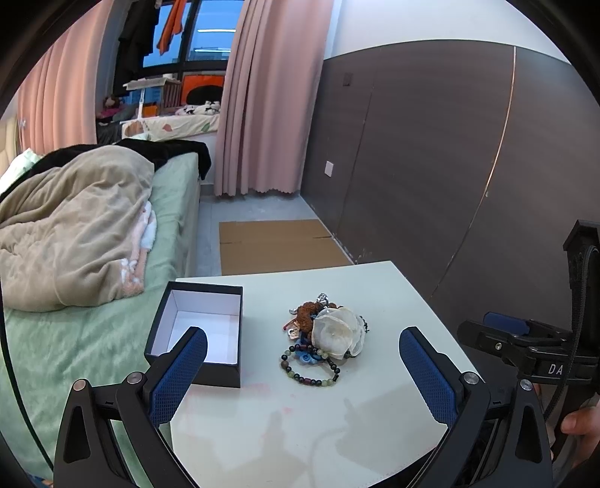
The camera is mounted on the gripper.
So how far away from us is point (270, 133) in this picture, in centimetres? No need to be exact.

It's about 145 centimetres away.

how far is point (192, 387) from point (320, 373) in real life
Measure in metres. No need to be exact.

approx 0.16 metres

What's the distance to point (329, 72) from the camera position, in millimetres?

Somewhere near 1210 millimetres.

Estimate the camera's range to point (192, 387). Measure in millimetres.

Point (192, 387) sits about 219 millimetres away.

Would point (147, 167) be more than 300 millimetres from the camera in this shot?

yes

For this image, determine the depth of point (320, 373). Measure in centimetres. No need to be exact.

Point (320, 373) sits about 27 centimetres away.

